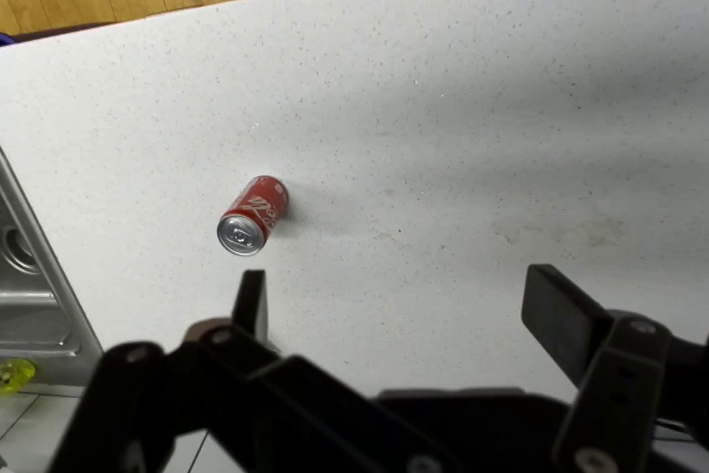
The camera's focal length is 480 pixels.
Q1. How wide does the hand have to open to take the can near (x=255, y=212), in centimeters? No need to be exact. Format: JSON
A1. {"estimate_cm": 5}

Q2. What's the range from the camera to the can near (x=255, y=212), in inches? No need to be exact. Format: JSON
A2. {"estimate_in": 21}

